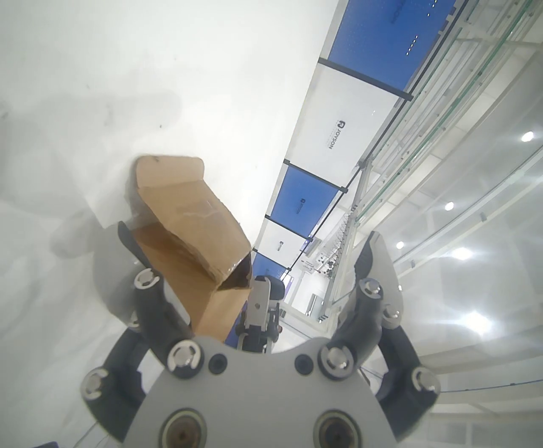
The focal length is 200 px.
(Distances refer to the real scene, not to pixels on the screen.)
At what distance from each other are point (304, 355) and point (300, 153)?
3489 mm

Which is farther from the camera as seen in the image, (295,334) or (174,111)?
(295,334)

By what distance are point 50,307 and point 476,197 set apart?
18.458 ft

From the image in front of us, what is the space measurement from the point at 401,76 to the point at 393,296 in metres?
3.044

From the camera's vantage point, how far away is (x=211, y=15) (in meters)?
0.115

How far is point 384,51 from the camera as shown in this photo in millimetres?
2097

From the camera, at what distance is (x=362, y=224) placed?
6.248 m

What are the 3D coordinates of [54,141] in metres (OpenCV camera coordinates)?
(-0.089, -0.035, 0.080)

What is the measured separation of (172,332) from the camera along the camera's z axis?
0.070 m

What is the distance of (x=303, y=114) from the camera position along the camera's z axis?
115.78 inches

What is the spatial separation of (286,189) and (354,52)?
85.09 inches

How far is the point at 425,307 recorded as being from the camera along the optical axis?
4.353 meters

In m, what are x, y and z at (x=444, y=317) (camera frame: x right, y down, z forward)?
(3.712, 1.931, 3.937)

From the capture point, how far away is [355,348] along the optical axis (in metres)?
0.065

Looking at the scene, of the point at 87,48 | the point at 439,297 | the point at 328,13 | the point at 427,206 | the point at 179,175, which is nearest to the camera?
the point at 87,48

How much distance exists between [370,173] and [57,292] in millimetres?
6908

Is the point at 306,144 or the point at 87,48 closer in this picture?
the point at 87,48

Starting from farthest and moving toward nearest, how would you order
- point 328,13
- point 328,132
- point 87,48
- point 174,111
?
point 328,132, point 328,13, point 174,111, point 87,48

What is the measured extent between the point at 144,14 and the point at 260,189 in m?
0.382

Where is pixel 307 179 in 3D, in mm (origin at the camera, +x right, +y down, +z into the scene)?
(751, -760, 3490)

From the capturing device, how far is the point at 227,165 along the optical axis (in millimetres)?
244

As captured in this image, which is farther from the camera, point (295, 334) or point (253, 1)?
point (295, 334)

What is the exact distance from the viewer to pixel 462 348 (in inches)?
141.79
